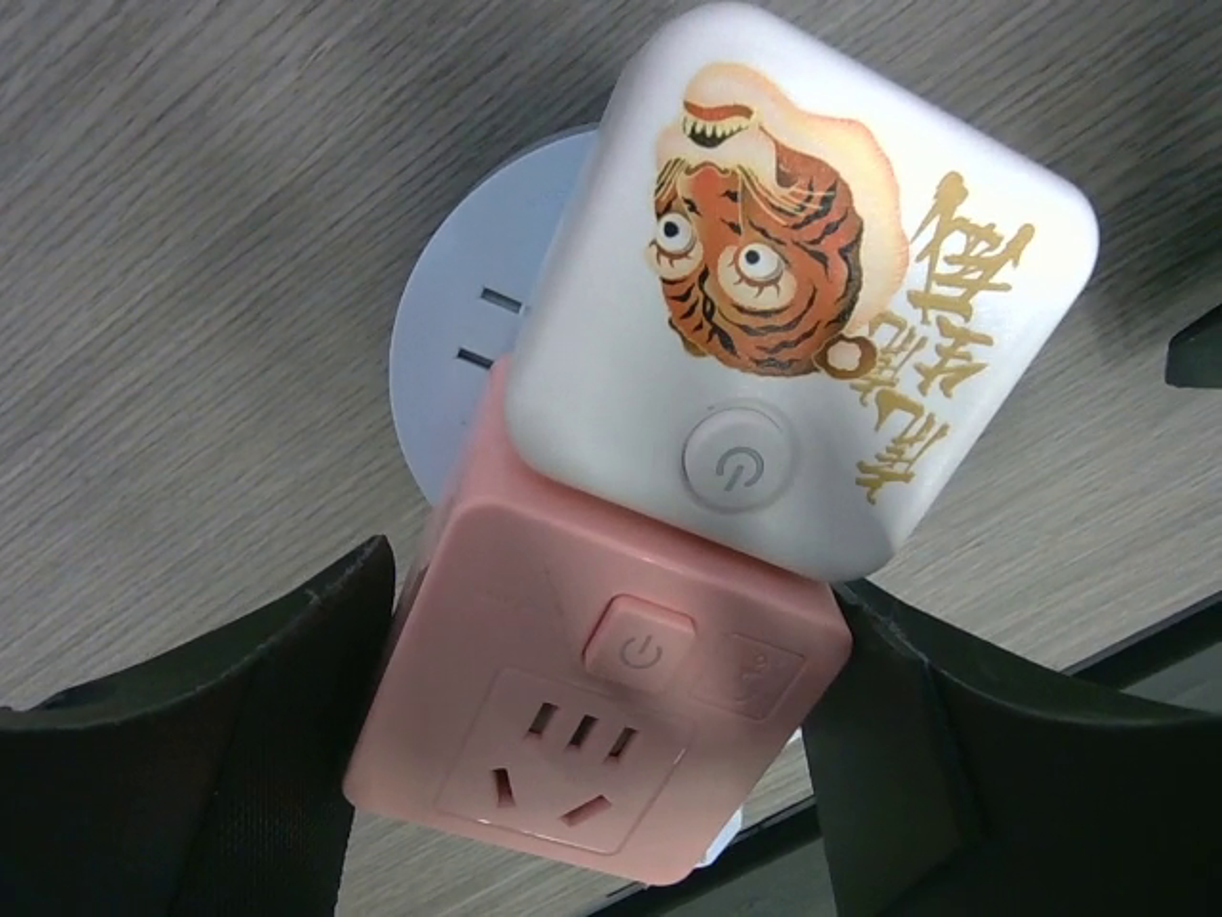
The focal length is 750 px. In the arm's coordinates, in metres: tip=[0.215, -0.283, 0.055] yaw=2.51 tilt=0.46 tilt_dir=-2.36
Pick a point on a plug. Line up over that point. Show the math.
Plug: at (804, 281)
Spot straight below the gripper: (595, 554)
Gap right in the picture ≈ 0.020 m
Gap up in the picture ≈ 0.061 m
Picture right, in the arm's axes = (cos(yaw), sin(yaw)) = (cos(2.51), sin(2.51)) = (-0.807, 0.590)
Picture up, in the arm's axes = (-sin(yaw), cos(yaw)) = (-0.590, -0.807)
Move = gap right × picture right + gap up × picture up = 0.020 × (-0.807, 0.590) + 0.061 × (-0.590, -0.807) = (-0.052, -0.037) m
New position = tip + move = (0.215, -0.283) + (-0.052, -0.037) = (0.163, -0.320) m
Length of the move = √((-0.052)² + (-0.037)²) = 0.064 m
Lined up before the move (within 0.02 m)? 0.064 ≥ 0.02, so no
